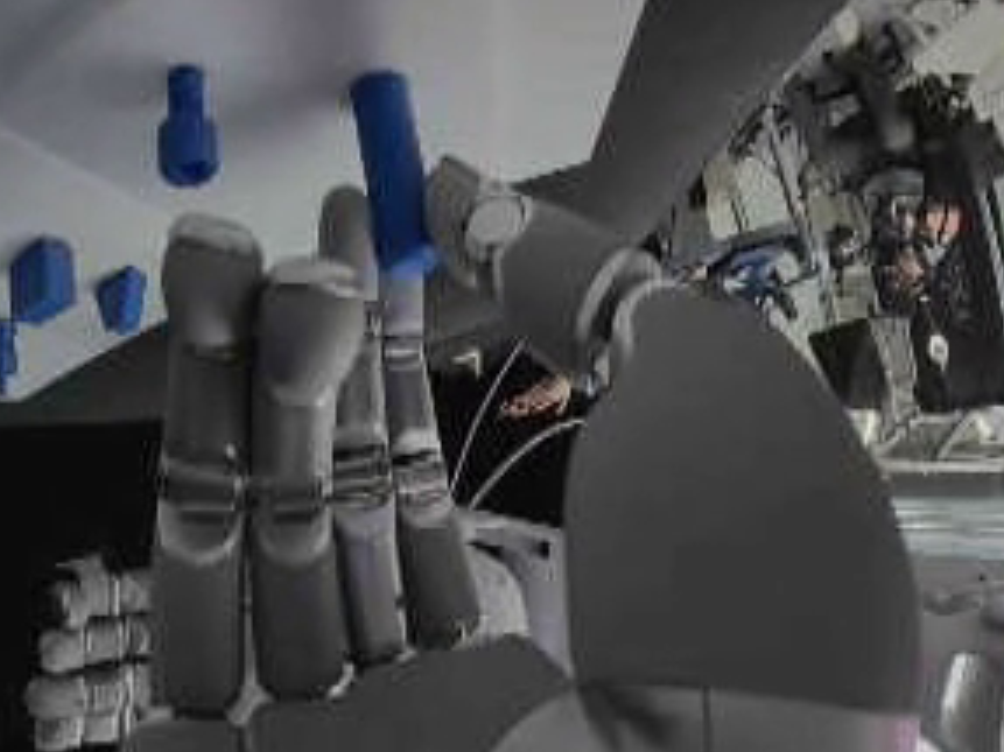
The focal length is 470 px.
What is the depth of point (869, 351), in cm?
204.1
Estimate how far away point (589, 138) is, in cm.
20.0
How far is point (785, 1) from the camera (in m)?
0.132
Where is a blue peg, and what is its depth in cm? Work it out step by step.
Pixel: (390, 173)
Edges: (377, 70), (408, 267)
Apparent size = √((408 − 377)² + (267 − 70)²) = 199 px
True size ≈ 4.4 cm
Depth = focal length × true size ÷ apparent size = 470 × 4.4 ÷ 199 = 10.4 cm
